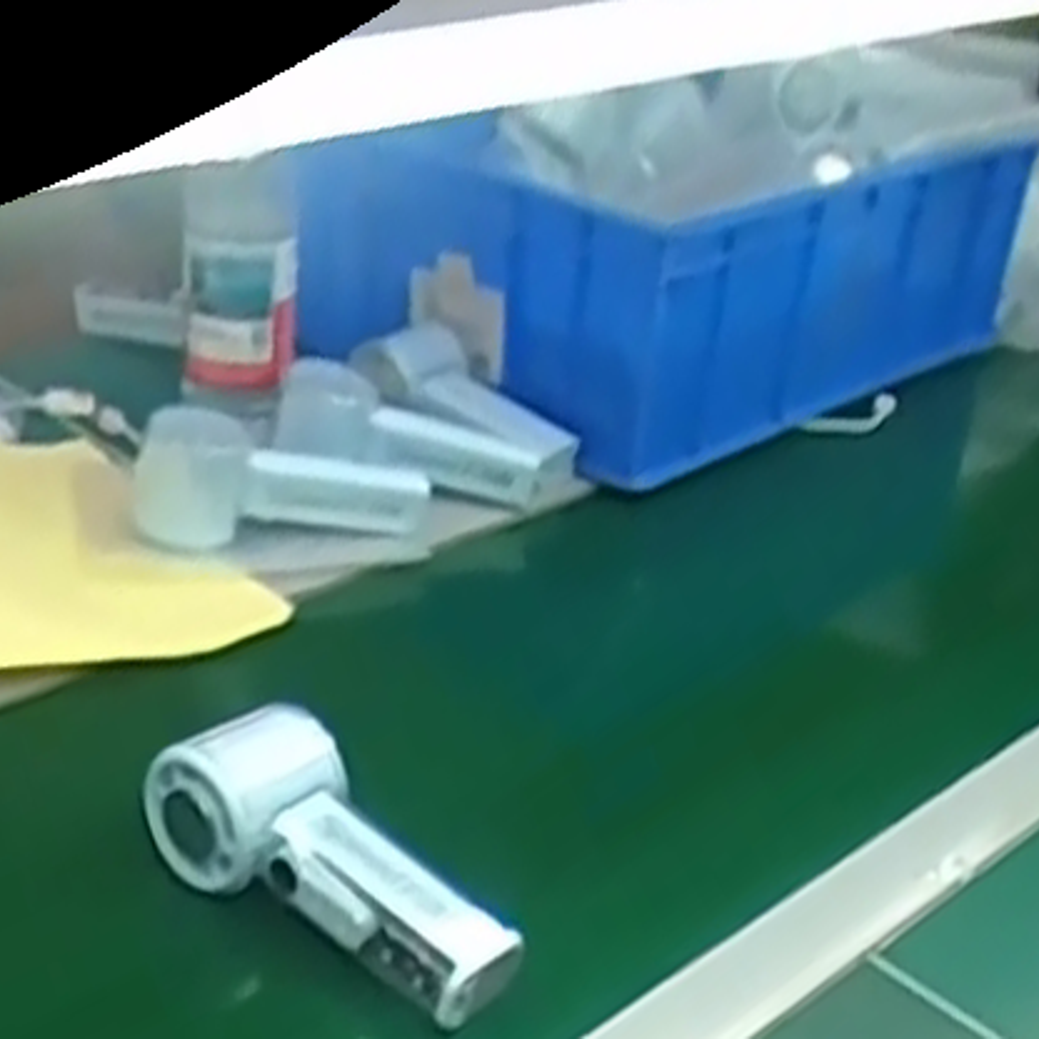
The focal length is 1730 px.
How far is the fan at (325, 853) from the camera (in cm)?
64.2
